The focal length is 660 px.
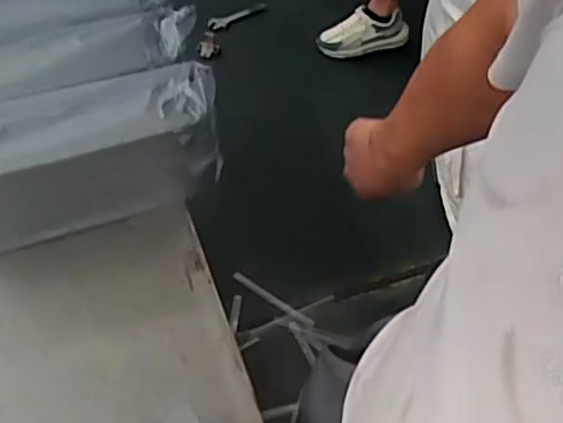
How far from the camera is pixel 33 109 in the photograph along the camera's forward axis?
25.26 inches

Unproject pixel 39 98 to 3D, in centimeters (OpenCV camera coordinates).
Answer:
(-24.4, -11.3, 64.8)

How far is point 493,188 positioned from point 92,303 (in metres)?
0.500

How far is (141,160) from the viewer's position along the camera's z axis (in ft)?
2.180

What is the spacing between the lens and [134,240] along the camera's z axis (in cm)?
73.2

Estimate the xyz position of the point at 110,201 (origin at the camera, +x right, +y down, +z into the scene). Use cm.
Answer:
(-18.4, -1.1, 70.2)

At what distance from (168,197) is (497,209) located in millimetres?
500

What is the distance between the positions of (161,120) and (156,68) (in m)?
0.073

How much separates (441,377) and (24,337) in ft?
1.532

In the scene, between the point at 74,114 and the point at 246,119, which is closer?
the point at 74,114

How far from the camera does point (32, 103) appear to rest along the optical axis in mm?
644

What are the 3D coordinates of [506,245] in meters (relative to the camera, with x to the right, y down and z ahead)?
(0.089, 0.013, 0.269)

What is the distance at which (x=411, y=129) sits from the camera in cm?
61.3

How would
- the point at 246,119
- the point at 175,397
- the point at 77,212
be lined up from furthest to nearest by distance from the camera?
the point at 246,119
the point at 77,212
the point at 175,397

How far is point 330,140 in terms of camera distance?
85.90 inches

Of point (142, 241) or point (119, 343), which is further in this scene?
point (142, 241)

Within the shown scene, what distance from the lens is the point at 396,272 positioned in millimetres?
1748

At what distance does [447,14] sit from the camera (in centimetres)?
163.7

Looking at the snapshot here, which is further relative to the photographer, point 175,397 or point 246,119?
point 246,119

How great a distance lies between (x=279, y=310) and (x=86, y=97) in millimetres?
1049

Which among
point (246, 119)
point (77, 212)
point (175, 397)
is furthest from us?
point (246, 119)

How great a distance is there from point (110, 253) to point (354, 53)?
61.83 inches

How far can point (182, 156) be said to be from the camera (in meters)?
0.684
